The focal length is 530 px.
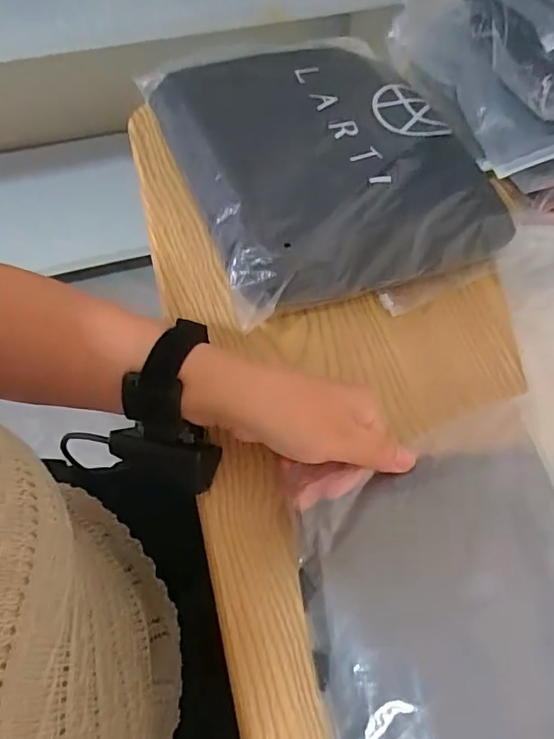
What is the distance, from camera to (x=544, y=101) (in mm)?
383

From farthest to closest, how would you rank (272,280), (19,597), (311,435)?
(272,280) → (311,435) → (19,597)

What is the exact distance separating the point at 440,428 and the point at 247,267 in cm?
17.2

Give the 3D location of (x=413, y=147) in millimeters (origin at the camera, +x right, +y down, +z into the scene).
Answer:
(113, -184, 441)

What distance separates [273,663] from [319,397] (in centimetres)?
15.6

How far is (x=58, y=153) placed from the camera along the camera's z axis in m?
1.381

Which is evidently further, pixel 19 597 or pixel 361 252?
pixel 361 252

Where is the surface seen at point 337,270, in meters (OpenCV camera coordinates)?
(0.045, -0.073, 0.395)

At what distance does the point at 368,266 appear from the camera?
0.404 meters

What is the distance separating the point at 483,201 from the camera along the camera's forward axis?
429 millimetres

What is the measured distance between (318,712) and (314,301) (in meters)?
0.262

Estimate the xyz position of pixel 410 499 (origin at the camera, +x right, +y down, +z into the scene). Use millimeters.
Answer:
(79, 77, 318)

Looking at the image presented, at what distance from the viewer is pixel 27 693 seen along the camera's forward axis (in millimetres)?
208

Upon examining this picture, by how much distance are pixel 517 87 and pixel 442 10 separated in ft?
0.442

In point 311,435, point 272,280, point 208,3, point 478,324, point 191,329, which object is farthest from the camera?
point 208,3

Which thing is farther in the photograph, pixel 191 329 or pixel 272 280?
pixel 272 280

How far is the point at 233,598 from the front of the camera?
0.324 m

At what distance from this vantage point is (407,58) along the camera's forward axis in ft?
1.766

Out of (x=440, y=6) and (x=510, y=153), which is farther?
(x=440, y=6)

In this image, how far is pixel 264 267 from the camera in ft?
1.236

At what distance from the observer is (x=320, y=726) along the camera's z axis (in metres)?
0.294

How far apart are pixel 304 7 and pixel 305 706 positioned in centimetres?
107.2

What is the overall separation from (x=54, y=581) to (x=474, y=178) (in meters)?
0.416
